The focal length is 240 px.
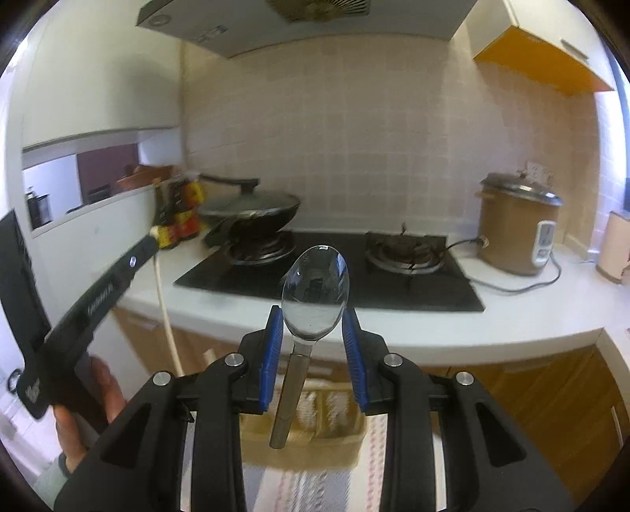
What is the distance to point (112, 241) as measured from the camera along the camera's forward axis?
63.0 centimetres

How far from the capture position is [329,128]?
0.786 meters

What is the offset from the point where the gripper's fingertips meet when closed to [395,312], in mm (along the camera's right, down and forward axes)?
(150, 68, 295)

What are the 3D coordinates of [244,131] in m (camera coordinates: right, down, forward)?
(-0.279, -0.499, 0.857)

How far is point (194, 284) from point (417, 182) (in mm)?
786

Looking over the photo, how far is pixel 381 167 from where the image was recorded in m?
0.802

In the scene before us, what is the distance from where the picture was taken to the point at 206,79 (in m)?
0.781

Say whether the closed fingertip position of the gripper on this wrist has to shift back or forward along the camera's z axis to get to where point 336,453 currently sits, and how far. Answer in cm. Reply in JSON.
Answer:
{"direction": "forward", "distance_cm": 8.2}

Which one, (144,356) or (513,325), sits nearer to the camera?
(513,325)

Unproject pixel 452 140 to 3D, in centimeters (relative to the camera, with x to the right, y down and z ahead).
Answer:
(49.5, -41.1, 69.2)

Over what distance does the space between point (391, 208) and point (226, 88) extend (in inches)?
32.93

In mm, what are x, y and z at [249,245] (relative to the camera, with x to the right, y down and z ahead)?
(-186, -30, 686)

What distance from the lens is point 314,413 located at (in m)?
0.276

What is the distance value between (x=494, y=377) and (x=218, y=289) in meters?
0.656

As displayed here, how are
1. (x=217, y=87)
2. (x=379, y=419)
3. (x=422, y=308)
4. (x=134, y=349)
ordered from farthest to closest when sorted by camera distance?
1. (x=217, y=87)
2. (x=134, y=349)
3. (x=422, y=308)
4. (x=379, y=419)

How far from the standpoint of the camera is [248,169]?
3.021ft

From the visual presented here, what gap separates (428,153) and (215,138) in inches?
33.59

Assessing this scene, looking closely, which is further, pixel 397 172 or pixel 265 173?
pixel 265 173

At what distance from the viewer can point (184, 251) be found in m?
0.778

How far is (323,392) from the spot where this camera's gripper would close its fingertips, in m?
0.179

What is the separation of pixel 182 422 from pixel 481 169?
99.9 cm

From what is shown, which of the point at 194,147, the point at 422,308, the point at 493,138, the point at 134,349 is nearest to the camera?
the point at 422,308

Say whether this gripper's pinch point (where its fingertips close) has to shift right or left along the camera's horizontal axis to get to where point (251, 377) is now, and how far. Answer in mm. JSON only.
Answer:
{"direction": "left", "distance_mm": 23}

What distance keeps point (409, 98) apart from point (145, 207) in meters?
1.065

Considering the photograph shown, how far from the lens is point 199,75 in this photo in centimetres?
77.6

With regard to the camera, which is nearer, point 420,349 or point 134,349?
point 420,349

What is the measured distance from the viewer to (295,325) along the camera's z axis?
0.390 ft
